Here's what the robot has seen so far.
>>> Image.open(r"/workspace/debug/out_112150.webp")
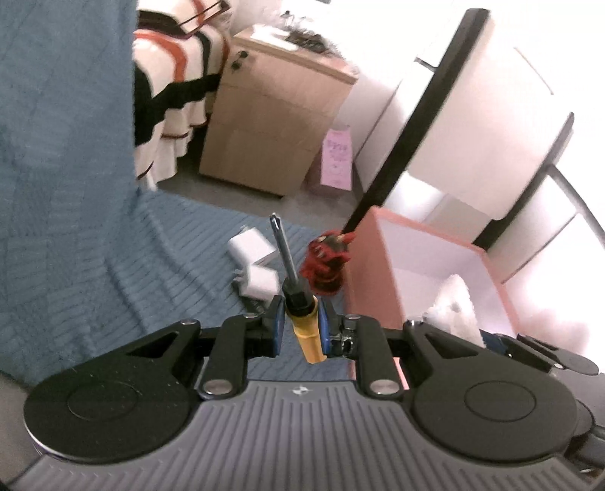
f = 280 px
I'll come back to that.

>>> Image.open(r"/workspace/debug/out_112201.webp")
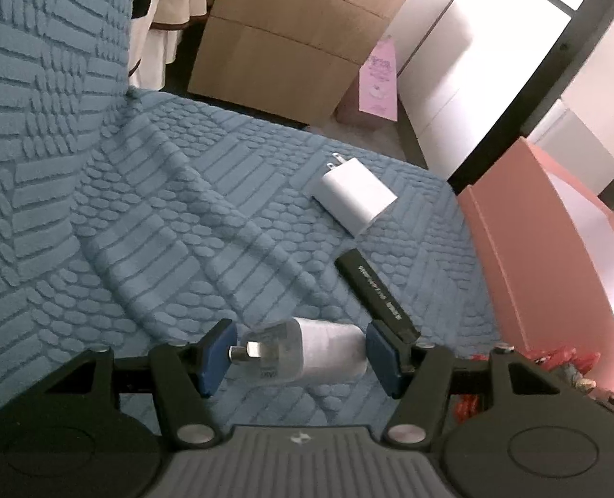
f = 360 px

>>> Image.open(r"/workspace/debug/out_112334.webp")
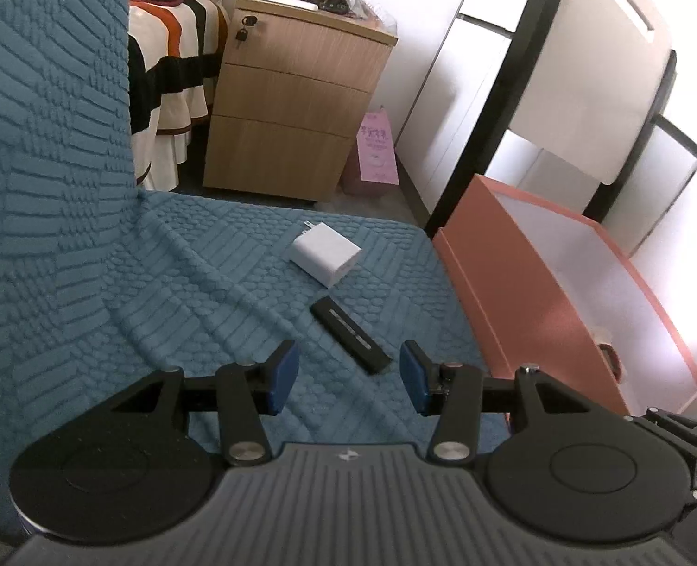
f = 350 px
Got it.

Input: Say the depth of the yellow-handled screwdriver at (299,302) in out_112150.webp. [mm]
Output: The camera is separated from the yellow-handled screwdriver at (299,302) in out_112150.webp by 129 mm.
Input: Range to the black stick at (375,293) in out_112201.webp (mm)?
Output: The camera's distance to the black stick at (375,293) in out_112201.webp comes out to 258 mm.
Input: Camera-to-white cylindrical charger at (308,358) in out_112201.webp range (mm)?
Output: The white cylindrical charger at (308,358) in out_112201.webp lies at roughly 131 mm from the camera.
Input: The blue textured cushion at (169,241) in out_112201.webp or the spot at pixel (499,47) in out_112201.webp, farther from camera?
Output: Of the two, the blue textured cushion at (169,241) in out_112201.webp and the spot at pixel (499,47) in out_112201.webp, the farther is the spot at pixel (499,47) in out_112201.webp.
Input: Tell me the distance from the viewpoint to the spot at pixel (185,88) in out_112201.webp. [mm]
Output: The depth of the spot at pixel (185,88) in out_112201.webp is 882 mm.
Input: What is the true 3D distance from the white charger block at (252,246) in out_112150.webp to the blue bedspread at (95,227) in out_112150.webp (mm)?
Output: Between the white charger block at (252,246) in out_112150.webp and the blue bedspread at (95,227) in out_112150.webp, the distance is 226 mm.
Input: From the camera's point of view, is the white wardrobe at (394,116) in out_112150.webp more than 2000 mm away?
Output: Nope
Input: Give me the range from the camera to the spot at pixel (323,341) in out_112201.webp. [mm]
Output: The spot at pixel (323,341) in out_112201.webp has a depth from the camera of 137 mm.
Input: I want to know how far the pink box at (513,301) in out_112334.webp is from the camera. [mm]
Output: Looking through the camera, the pink box at (513,301) in out_112334.webp is about 307 mm away.
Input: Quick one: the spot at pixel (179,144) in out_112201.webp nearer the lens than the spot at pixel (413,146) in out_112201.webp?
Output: Yep
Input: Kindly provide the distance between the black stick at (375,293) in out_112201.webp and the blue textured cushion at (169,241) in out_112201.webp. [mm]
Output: Between the black stick at (375,293) in out_112201.webp and the blue textured cushion at (169,241) in out_112201.webp, the distance is 149 mm.
